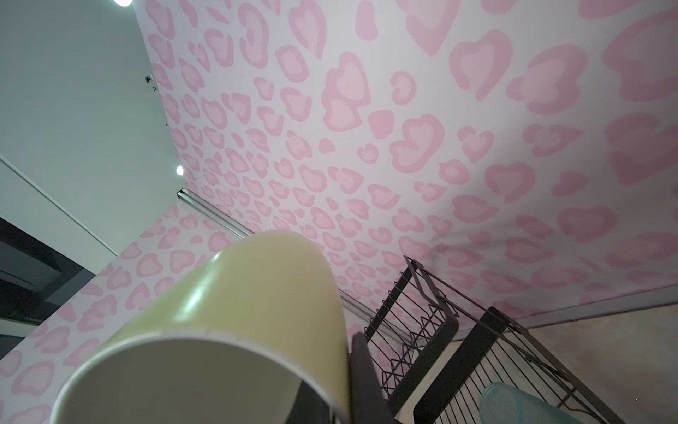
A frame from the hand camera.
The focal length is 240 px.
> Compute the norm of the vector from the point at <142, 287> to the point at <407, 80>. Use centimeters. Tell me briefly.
The 3D distance between the point at <142, 287> and the point at <407, 80> comes to 85.6 cm.
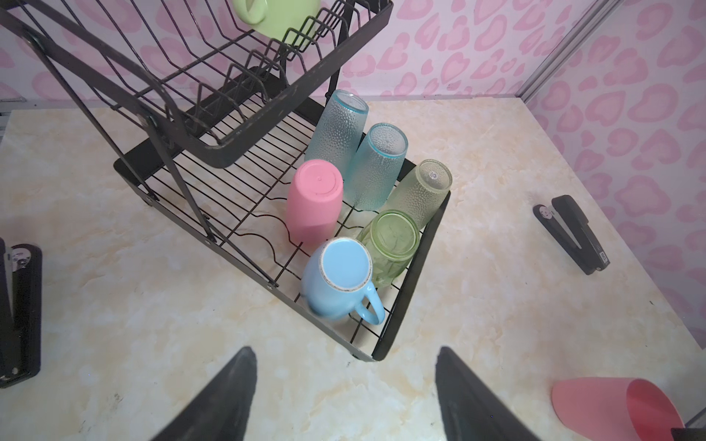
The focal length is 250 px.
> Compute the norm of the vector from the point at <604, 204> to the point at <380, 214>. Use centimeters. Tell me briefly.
The 3D distance between the point at <604, 204> and the point at <380, 214> comes to 69.1 cm.
